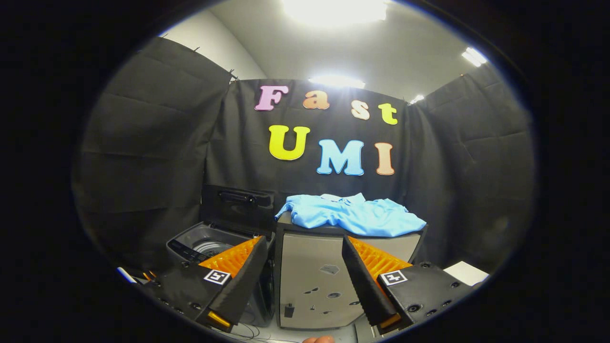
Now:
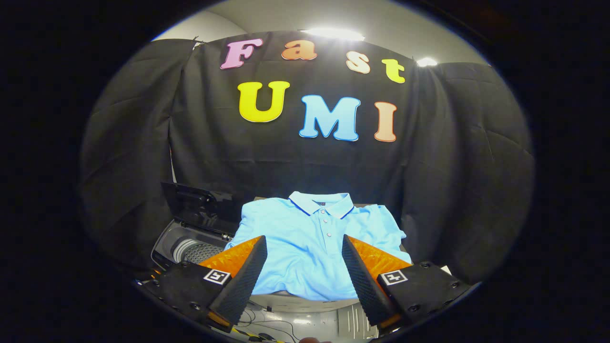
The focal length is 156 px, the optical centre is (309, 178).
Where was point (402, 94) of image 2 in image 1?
[396, 133]
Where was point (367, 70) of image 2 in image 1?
[367, 117]
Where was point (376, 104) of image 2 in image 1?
[376, 144]
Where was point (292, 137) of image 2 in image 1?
[311, 173]
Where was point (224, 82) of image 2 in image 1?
[258, 121]
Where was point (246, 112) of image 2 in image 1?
[275, 150]
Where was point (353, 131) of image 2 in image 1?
[360, 167]
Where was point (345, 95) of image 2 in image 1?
[351, 139]
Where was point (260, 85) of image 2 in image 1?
[287, 128]
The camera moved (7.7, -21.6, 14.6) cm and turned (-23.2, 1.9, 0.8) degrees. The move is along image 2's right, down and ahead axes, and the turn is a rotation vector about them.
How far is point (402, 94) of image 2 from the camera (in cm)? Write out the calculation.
Match in image 1: (396, 133)
Lens distortion: too large to triangulate
Depth ≈ 76.4 cm
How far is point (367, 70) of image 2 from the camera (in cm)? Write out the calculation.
Match in image 1: (367, 117)
Lens distortion: too large to triangulate
Depth ≈ 71.8 cm
